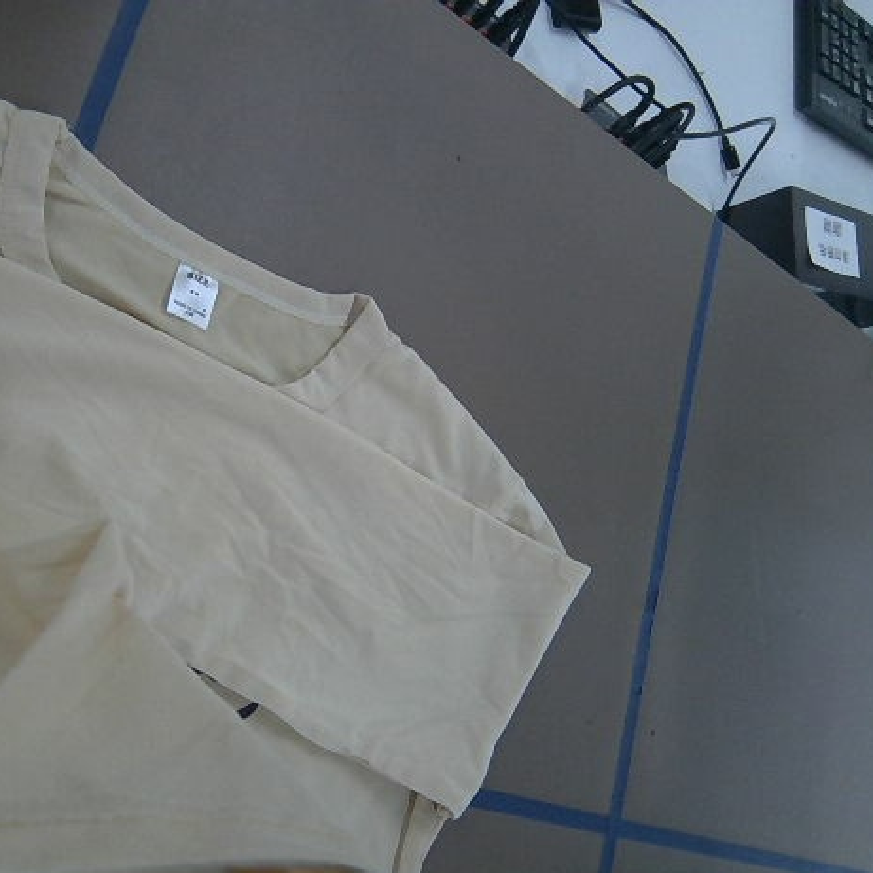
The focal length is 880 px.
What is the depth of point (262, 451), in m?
0.400
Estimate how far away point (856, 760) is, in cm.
64.8
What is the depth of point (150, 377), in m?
0.374
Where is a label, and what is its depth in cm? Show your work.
Location: (830, 235)
Endpoints: (832, 214), (832, 269)
Size in pixels = 269 - 214 = 55 px
Physical size ≈ 4.9 cm
Distance from the camera = focal length × physical size / size in pixels = 880 × 4.9 / 55 = 78.4 cm
